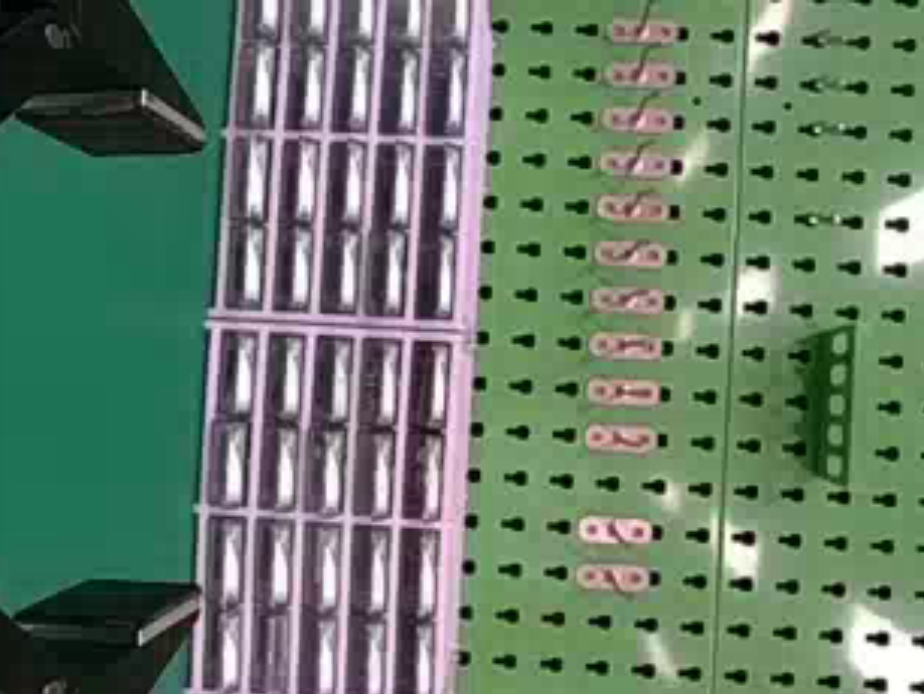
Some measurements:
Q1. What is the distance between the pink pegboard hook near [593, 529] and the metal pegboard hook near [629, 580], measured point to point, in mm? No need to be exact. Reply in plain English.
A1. I'd say 67 mm.

